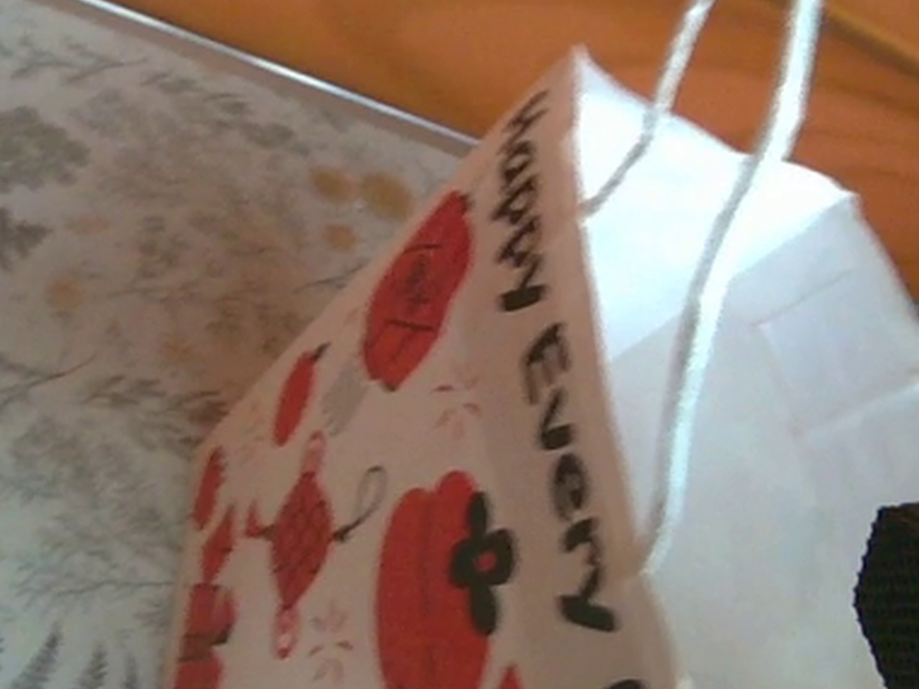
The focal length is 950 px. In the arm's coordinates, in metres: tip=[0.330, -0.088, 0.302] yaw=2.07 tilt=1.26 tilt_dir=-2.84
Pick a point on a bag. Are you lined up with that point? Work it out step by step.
Bag: at (451, 566)
Going straight down, the gripper lands: below the picture
Offset right in the picture: about 0.072 m
Offset up in the picture: about 0.050 m
Picture right, in the arm's axes = (cos(yaw), sin(yaw)) = (cos(2.07), sin(2.07)) = (-0.479, 0.878)
Picture up, in the arm's axes = (-sin(yaw), cos(yaw)) = (-0.878, -0.479)
Move = offset right * picture right + offset up * picture up = 0.072 * (-0.479, 0.878) + 0.050 * (-0.878, -0.479) = (-0.078, 0.039) m
Goal = tip + move = (0.330, -0.088) + (-0.078, 0.039) = (0.252, -0.049) m
Length of the move = sqrt((-0.078)^2 + 0.039^2) = 0.087 m
Lined up (within 0.02 m)? 0.087 >= 0.02, so no
